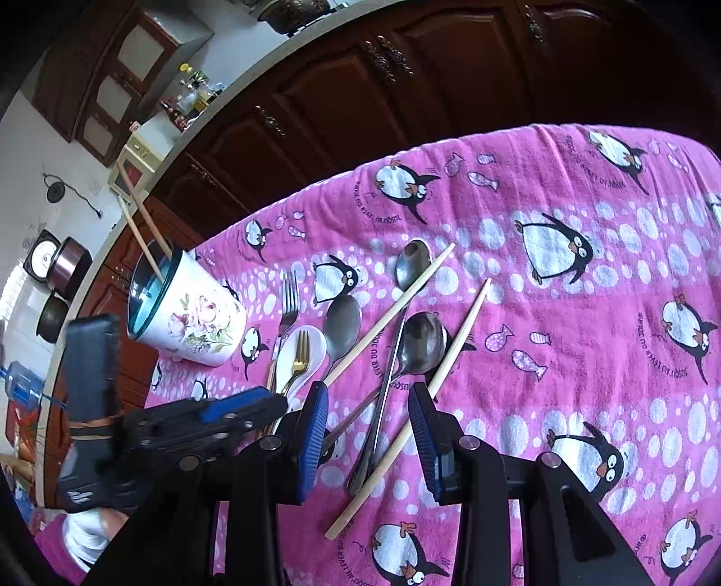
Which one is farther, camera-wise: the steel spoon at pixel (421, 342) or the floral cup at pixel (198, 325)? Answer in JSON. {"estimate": "floral cup"}
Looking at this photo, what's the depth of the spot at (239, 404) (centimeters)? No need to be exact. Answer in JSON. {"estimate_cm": 19}
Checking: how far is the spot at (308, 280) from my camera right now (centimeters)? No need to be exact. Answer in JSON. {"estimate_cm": 28}
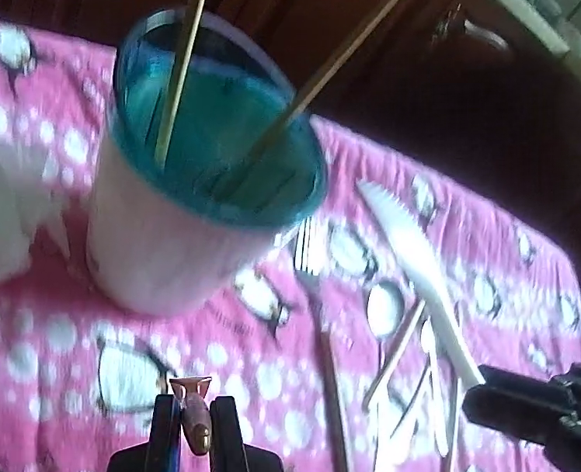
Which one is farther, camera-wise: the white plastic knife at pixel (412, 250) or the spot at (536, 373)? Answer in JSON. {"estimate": "spot at (536, 373)"}
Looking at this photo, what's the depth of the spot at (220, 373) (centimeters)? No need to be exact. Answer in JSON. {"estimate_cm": 28}
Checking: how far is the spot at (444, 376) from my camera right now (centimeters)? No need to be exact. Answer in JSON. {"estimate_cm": 39}
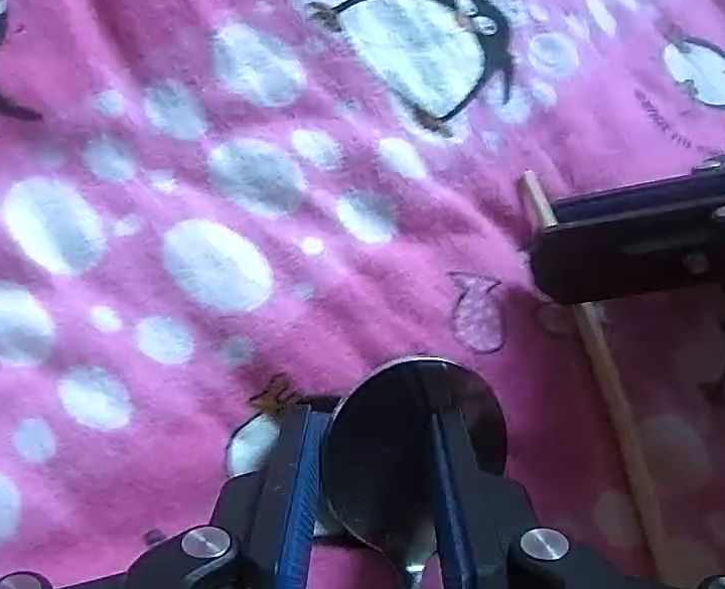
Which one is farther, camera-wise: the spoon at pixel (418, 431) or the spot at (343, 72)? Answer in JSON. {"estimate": "spot at (343, 72)"}
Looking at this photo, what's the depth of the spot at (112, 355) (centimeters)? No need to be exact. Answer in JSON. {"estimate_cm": 12}
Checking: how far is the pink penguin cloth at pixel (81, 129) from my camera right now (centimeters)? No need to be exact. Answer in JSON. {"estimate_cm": 12}
